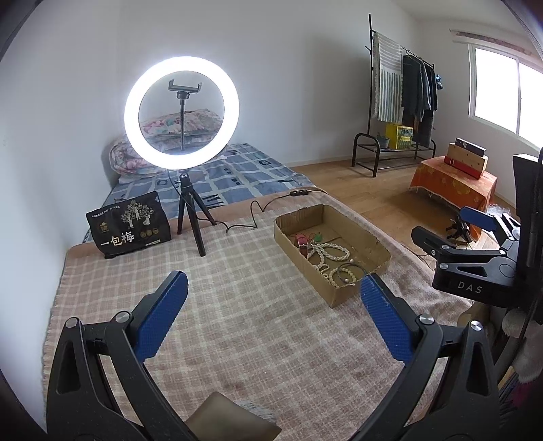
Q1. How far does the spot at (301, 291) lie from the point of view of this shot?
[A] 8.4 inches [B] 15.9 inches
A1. B

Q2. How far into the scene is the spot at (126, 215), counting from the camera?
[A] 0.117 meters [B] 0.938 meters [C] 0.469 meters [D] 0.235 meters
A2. C

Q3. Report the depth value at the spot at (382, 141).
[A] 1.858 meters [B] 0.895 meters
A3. A

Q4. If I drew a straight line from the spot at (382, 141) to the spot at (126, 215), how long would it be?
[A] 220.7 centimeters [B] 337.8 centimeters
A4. A

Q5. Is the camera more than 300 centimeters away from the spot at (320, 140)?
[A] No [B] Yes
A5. A

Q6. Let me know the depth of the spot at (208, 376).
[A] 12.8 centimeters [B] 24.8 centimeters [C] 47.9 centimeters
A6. B

